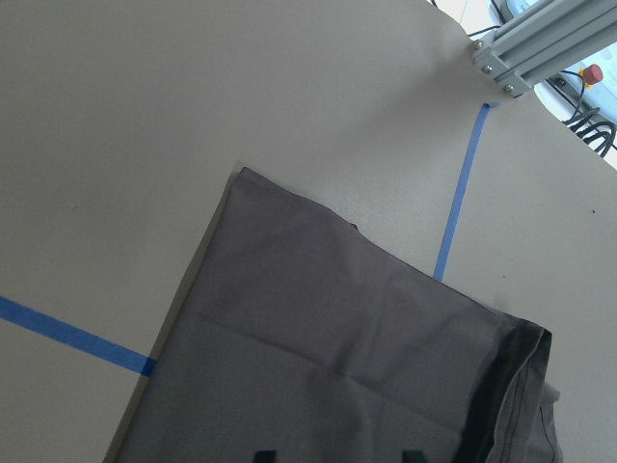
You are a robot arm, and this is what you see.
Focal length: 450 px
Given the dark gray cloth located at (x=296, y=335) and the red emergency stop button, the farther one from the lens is the red emergency stop button.
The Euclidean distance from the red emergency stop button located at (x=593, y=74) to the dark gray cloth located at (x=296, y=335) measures 623 millimetres.
